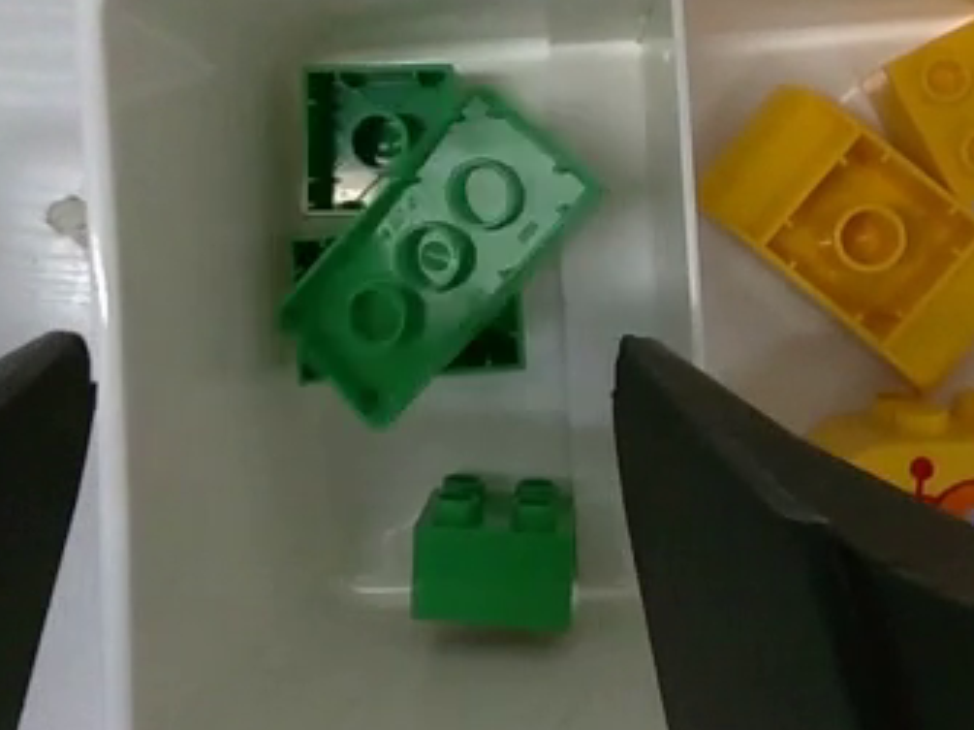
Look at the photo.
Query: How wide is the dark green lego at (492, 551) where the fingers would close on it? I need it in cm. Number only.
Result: 3.1
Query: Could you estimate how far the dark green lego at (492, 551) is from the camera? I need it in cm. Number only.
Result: 22.4
